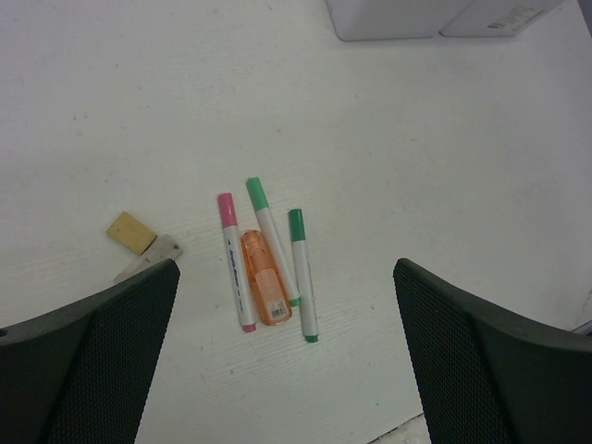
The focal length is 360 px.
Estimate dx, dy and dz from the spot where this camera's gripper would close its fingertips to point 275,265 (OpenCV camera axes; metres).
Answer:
(-0.016, 0.012, 0.176)

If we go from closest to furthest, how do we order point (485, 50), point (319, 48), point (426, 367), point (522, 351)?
1. point (522, 351)
2. point (426, 367)
3. point (319, 48)
4. point (485, 50)

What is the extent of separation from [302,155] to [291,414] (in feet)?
0.784

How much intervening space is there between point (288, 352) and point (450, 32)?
427 millimetres

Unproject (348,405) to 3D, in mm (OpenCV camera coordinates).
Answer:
(43, 166, 330)

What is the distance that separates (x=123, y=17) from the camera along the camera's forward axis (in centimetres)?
32.4

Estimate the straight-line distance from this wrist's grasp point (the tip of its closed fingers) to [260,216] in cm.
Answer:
18.6

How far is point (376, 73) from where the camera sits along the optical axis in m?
0.408

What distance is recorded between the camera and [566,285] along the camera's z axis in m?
0.449

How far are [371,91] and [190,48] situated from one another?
0.195 m

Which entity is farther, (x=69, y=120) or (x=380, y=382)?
(x=380, y=382)

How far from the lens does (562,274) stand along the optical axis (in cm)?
45.1

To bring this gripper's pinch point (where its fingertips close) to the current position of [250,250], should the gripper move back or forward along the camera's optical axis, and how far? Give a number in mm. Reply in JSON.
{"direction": "forward", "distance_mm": 169}

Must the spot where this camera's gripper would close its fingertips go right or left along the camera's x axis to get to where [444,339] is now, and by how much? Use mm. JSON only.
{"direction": "right", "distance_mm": 49}

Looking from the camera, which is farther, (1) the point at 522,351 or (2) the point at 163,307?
(2) the point at 163,307

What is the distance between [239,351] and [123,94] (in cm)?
24.4

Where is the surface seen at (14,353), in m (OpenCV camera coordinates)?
(-0.052, 0.023, 0.064)

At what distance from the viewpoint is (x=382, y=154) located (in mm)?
391

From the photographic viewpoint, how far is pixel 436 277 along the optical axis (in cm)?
12.2

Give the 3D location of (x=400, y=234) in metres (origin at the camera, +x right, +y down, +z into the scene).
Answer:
(0.105, 0.010, 0.381)

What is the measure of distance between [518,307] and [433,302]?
1.251ft

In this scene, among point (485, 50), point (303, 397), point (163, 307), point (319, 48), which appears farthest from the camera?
point (485, 50)

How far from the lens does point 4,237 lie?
266 mm

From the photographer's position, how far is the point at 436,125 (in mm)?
424

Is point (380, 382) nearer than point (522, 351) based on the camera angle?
No

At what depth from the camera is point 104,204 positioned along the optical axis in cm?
29.2

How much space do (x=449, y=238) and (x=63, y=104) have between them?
394 mm
